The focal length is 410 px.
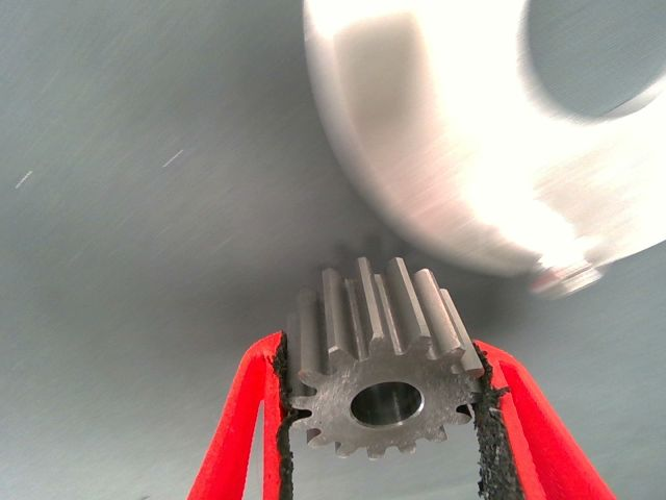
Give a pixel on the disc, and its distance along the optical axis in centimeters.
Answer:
(437,135), 9.7 centimeters

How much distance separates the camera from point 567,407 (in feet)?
0.544

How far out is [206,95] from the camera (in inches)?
3.67

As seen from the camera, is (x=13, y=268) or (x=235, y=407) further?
(x=13, y=268)

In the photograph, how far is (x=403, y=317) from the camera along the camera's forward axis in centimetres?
7.9

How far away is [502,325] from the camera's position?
0.139m

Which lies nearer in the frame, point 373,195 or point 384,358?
point 384,358

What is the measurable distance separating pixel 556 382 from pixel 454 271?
7.5 cm

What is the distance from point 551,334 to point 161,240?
0.437ft

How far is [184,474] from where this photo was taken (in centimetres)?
15.9

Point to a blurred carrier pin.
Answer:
(568, 278)

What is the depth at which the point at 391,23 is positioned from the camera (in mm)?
84

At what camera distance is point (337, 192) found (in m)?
0.109

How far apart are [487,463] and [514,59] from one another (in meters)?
0.087

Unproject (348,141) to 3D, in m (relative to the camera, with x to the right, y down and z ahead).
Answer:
(0.002, -0.028, 0.102)

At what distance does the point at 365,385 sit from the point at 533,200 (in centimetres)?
6.8

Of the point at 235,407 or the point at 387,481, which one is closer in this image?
the point at 235,407

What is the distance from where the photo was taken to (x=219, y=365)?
5.26 inches

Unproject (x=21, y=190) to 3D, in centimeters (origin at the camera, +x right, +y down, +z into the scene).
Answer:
(-7.9, -1.6, 9.9)
